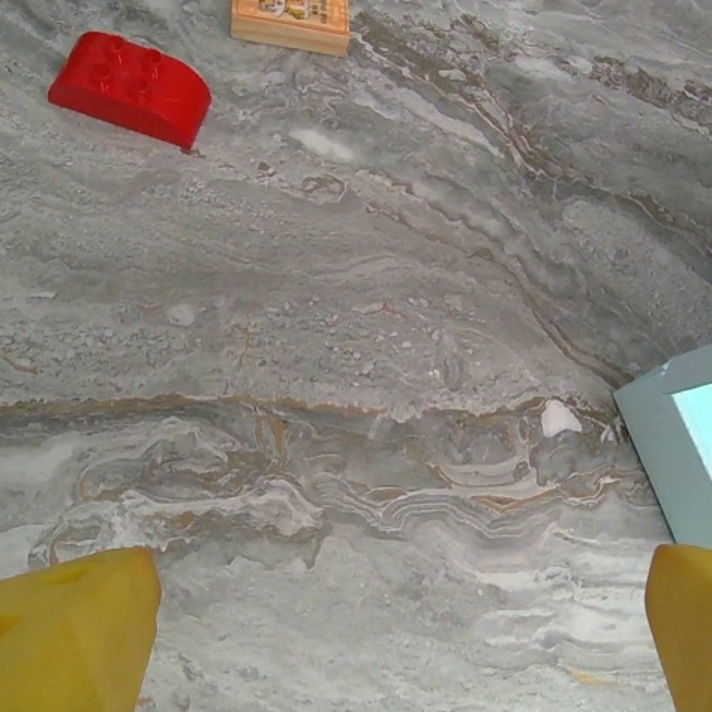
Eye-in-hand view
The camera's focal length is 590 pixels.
To slide the red block at (x=117, y=81) toward the small wooden tile at (x=314, y=26), which way do I push it, right or left, from the camera's view?
Right.
Would it be a mistake to describe the small wooden tile at (x=314, y=26) as being to the right of the red block at (x=117, y=81) in this photo?
No.
